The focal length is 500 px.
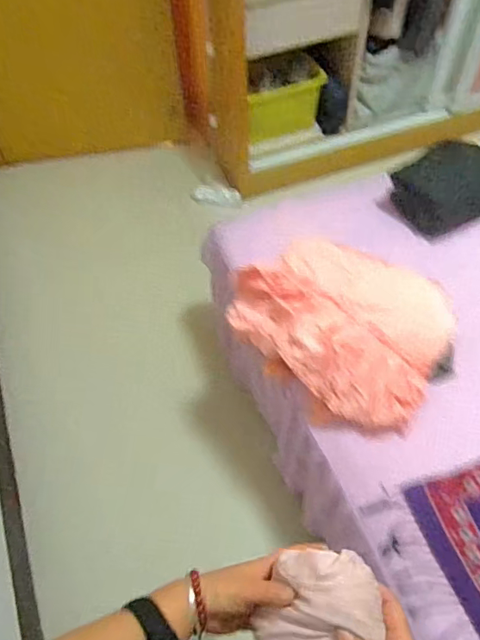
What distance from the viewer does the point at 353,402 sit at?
96.3cm

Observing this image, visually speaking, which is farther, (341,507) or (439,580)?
(341,507)

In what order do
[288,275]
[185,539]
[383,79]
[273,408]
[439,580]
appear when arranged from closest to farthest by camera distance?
1. [439,580]
2. [288,275]
3. [273,408]
4. [185,539]
5. [383,79]

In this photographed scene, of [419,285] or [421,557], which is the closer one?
[421,557]

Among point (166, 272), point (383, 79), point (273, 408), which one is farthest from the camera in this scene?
point (166, 272)

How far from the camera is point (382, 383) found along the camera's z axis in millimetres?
956

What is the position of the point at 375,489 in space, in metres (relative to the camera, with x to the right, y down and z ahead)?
(0.261, 0.328, 0.915)

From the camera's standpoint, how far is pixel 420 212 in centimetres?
141.1

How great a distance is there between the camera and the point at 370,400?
95.8 centimetres

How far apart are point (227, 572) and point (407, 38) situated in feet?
7.848

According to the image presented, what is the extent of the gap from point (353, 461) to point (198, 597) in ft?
1.920

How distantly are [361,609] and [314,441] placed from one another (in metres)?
0.672

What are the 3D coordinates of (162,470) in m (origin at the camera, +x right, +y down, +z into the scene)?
(-0.341, 0.678, 2.141)

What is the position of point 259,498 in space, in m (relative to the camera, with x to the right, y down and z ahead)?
(0.080, 0.696, 1.837)

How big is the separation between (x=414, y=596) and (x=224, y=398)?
3.722 feet

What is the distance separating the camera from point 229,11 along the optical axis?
5.903 feet

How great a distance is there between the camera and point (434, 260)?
1.443m

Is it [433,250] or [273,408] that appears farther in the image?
[433,250]

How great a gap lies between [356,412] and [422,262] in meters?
0.665

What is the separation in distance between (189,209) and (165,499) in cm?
147.1

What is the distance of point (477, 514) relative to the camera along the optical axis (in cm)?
88.0

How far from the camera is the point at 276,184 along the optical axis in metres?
2.543

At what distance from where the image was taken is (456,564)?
2.716 feet
